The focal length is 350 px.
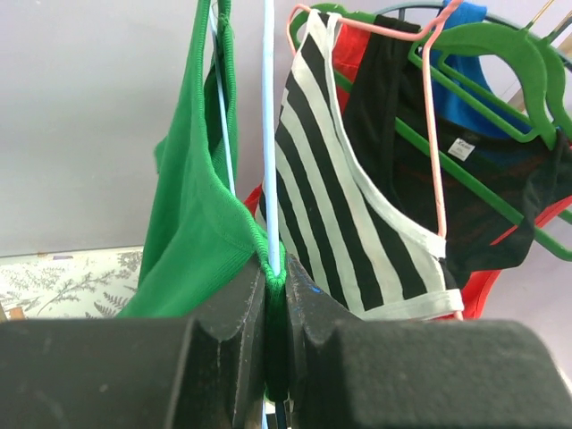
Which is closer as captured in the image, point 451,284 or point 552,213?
point 451,284

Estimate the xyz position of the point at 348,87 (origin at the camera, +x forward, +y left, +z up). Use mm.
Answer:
(398, -79, 149)

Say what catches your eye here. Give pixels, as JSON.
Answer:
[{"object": "hanger wire", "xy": [270, 134]}]

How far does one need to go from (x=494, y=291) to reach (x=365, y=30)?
582 millimetres

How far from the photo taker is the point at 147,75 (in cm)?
39.5

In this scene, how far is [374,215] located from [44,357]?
262mm

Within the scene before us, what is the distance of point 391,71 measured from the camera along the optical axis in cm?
36.7

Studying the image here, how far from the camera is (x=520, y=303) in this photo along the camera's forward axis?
0.648 m

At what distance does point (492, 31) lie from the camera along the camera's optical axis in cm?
31.8

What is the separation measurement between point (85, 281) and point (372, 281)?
0.425 m

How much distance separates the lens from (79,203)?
0.490 meters

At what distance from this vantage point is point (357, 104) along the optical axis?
15.52 inches

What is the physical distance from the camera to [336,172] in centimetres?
30.9

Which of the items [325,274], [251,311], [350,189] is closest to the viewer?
[251,311]

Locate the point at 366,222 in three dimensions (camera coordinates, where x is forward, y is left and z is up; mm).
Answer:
(282, -71, -4)

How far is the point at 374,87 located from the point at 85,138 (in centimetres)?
34.4

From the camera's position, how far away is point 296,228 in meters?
0.368

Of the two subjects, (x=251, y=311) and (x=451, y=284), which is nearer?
(x=251, y=311)
